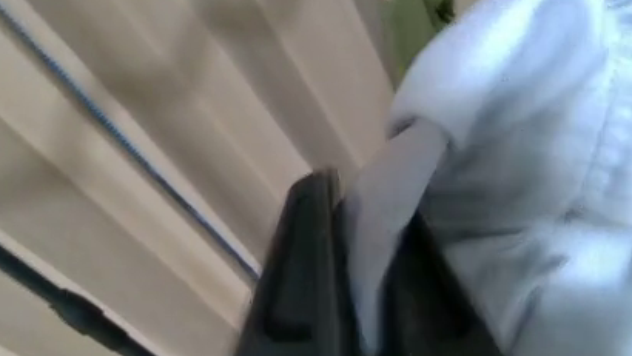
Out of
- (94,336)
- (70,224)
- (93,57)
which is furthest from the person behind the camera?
(70,224)

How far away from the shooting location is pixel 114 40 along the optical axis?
0.691m

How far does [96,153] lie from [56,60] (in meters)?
0.151

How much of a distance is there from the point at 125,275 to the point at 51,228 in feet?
0.527

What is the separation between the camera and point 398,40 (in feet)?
2.676

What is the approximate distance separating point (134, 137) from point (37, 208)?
199mm

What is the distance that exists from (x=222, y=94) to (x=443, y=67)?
0.690m

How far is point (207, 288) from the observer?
995 mm

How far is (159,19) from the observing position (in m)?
0.693

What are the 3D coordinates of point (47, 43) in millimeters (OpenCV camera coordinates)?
(-330, -164, 624)

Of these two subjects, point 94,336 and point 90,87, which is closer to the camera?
point 94,336

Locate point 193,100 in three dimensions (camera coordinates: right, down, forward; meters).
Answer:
(-0.190, -0.119, 0.790)

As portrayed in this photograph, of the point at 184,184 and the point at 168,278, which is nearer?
the point at 184,184

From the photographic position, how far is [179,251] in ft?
2.971

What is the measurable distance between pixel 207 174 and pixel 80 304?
0.337 metres

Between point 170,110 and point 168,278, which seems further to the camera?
point 168,278

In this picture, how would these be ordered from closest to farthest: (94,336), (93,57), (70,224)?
(94,336), (93,57), (70,224)

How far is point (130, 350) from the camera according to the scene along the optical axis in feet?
1.910

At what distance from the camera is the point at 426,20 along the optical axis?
2.612 ft

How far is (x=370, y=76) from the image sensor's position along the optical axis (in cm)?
84.1

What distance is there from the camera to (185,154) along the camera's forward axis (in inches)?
31.11

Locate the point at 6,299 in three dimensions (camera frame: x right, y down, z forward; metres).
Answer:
(-0.518, 0.204, 0.824)

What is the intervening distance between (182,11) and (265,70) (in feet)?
0.513
